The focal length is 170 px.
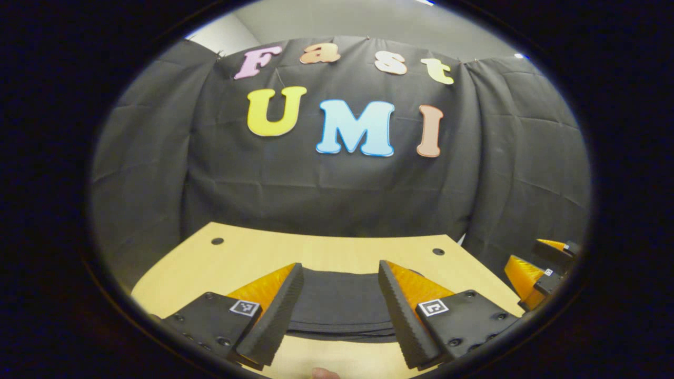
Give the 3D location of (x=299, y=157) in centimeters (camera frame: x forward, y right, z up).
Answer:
(66.5, -15.7, 16.9)

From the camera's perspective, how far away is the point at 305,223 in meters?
0.738

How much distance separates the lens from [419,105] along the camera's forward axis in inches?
23.80

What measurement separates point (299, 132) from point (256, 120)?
0.747ft

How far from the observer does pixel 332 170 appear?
2.223 ft

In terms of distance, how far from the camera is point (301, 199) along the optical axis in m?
0.709

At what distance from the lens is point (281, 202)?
0.712 m

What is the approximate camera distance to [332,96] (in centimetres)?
60.0

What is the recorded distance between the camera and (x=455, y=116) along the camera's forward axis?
0.609m

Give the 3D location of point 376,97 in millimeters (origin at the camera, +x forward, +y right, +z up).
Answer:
(596, 165, 466)

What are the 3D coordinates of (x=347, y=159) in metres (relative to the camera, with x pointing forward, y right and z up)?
(0.664, 0.041, 0.156)

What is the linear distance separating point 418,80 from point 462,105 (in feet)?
0.886

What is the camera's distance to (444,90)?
0.575 m

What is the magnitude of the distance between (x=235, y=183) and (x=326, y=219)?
47.3 cm

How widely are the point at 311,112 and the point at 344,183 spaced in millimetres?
371

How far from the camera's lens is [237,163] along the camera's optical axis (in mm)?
669

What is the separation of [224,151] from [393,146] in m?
0.782

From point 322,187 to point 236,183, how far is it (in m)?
0.414
